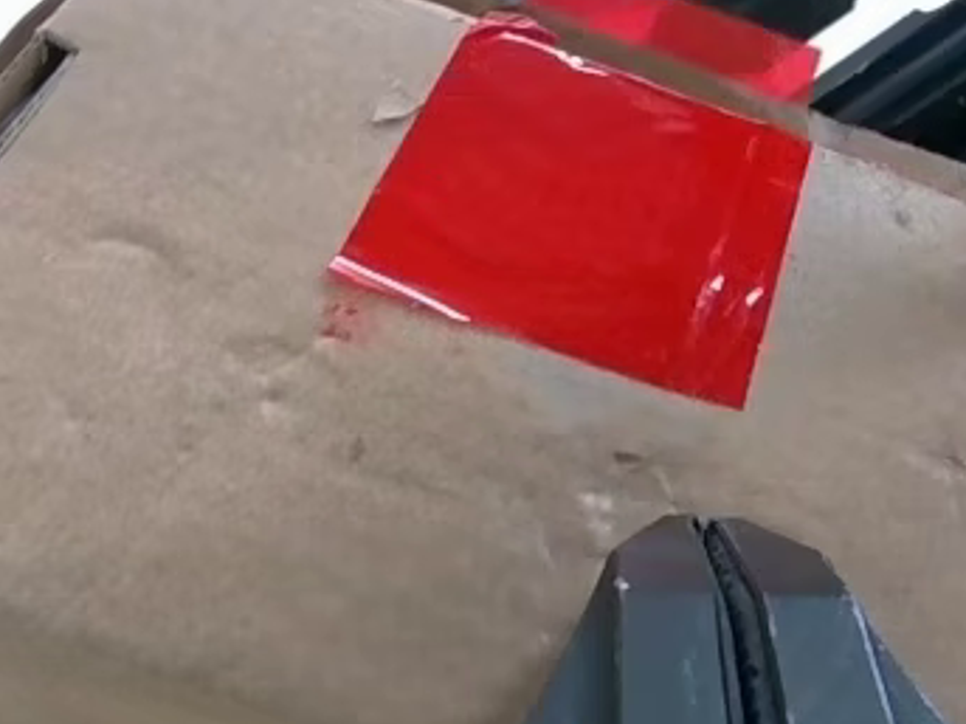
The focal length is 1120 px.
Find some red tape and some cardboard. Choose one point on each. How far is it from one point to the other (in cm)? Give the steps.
Red tape: at (561, 204), depth ≈ 12.6 cm
Cardboard: at (161, 547), depth ≈ 9.7 cm
Gap in the image plane ≈ 5.0 cm
Depth gap = 12.6 − 9.7 = 2.9 cm
Distance = √(gap in the image plane² + depth gap²) = √(5.0² + 2.9²) = 5.8 cm
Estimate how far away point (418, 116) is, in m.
0.127
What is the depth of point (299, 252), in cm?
11.5
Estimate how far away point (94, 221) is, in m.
0.112
